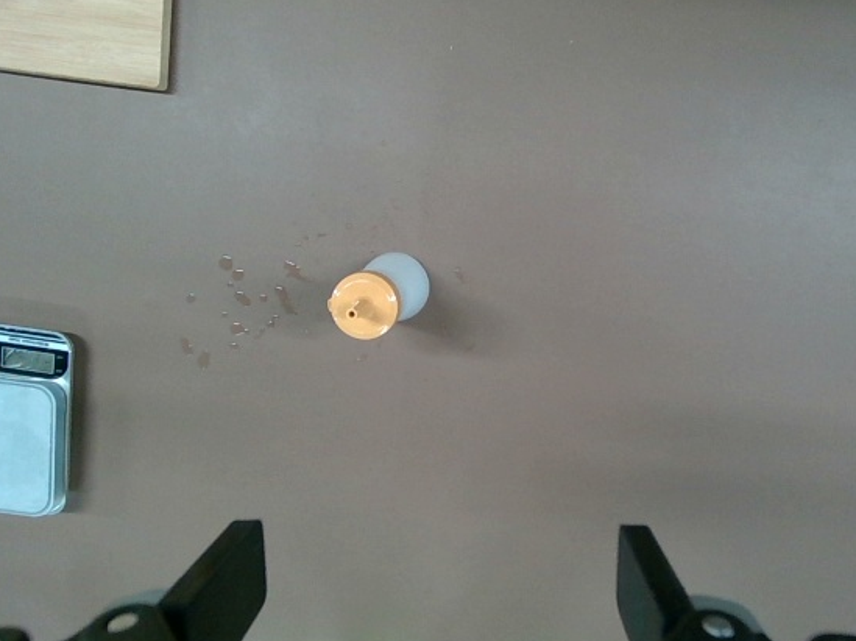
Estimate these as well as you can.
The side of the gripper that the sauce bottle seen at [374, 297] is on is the left.
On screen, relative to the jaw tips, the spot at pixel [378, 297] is higher.
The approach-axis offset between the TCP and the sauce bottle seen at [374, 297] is 31 centimetres.
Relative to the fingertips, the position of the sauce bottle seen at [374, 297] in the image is higher.
